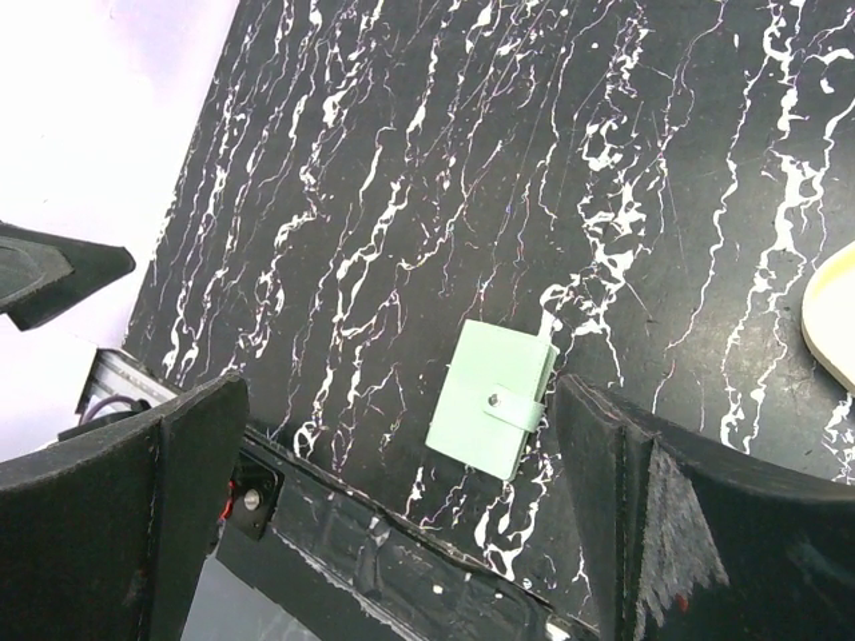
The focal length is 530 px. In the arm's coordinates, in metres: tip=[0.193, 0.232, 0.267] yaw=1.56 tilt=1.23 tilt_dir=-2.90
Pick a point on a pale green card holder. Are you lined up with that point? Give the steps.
Pale green card holder: pixel (488, 410)
Spot straight below the gripper: (621, 431)
Gap right in the picture ≈ -0.087 m
Gap up in the picture ≈ 0.017 m
Picture right, in the arm's axes = (cos(yaw), sin(yaw)) = (cos(1.56), sin(1.56)) = (0.011, 1.000)
Picture up, in the arm's axes = (-sin(yaw), cos(yaw)) = (-1.000, 0.011)
Move = gap right × picture right + gap up × picture up = -0.087 × (0.011, 1.000) + 0.017 × (-1.000, 0.011) = (-0.018, -0.087) m
Target = tip + move = (0.193, 0.232) + (-0.018, -0.087) = (0.175, 0.145) m
Distance to move = √((-0.018)² + (-0.087)²) = 0.089 m
Lined up (within 0.02 m)? 0.089 ≥ 0.02, so no
